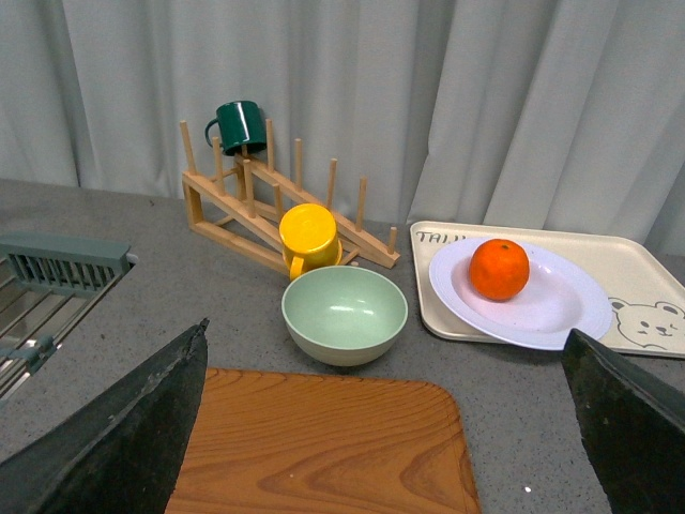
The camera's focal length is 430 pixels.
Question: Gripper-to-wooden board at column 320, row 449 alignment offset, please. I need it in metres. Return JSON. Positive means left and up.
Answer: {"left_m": 0.029, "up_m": -0.259}

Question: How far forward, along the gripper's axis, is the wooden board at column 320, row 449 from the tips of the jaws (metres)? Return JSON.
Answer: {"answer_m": 0.162}

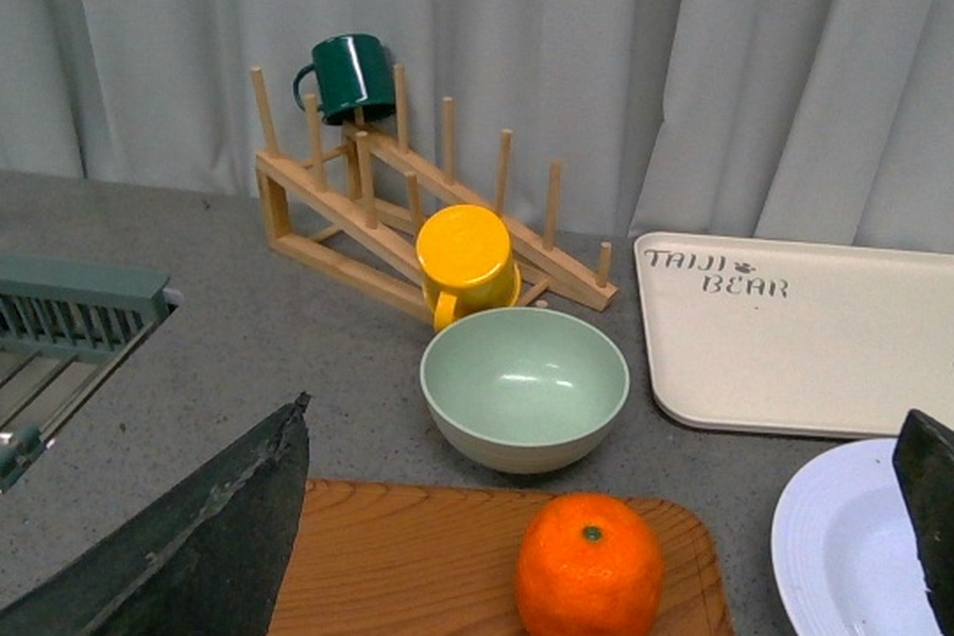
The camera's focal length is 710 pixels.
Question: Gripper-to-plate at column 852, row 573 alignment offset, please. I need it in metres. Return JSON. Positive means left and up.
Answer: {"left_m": -0.171, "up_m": -0.263}

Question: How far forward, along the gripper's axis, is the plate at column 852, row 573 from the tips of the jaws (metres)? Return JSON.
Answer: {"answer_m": 0.187}

